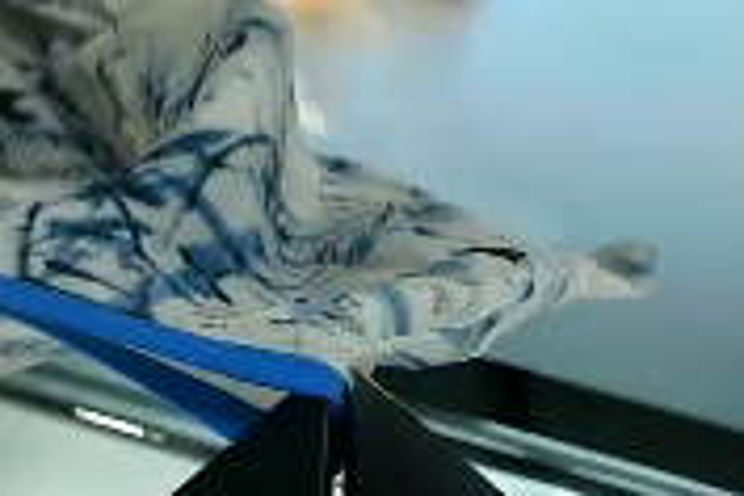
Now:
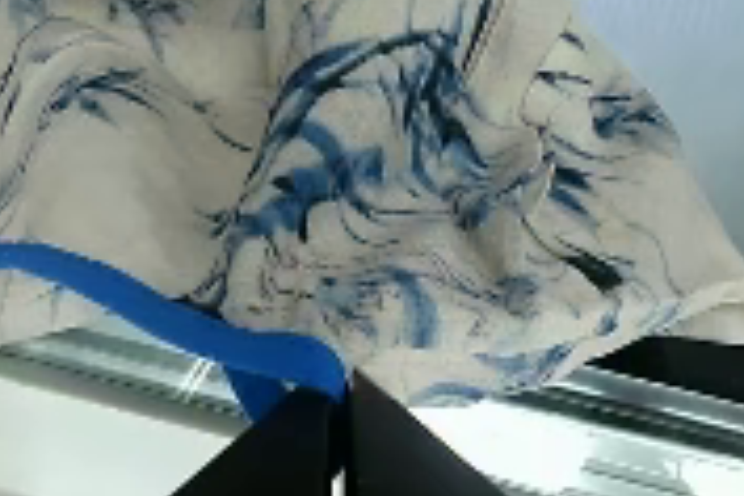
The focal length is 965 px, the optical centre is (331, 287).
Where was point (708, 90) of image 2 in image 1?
[552, 243]
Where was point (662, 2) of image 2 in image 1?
[521, 184]
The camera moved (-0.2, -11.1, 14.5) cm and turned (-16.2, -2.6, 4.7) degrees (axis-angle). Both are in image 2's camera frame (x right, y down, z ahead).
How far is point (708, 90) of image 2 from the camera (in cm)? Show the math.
Match in image 1: (552, 243)
Lens distortion: small
With the camera's turn undone = (552, 243) rotated by (16.2, 2.6, -4.7) degrees = (597, -66)
Parallax in y = -66 - 90 = -156 px
Pixels from centre = -66 - 287 = -353 px
Depth = (focal length * move down - pixels from centre * move ahead) / parallax = (965 * (-11.1) - (-353) * 14.5) / (-156) = (-10711.5 - (-5118.5)) / (-156) = -5593 / (-156) = 35.9 cm
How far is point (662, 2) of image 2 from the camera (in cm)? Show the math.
Match in image 1: (521, 184)
Lens distortion: small
With the camera's turn undone = (521, 184) rotated by (16.2, 2.6, -4.7) degrees = (562, -130)
Parallax in y = -130 - 2 = -132 px
Pixels from centre = -130 - 287 = -417 px
Depth = (focal length * move down - pixels from centre * move ahead) / parallax = (965 * (-11.1) - (-417) * 14.5) / (-132) = (-10711.5 - (-6046.5)) / (-132) = -4665 / (-132) = 35.3 cm
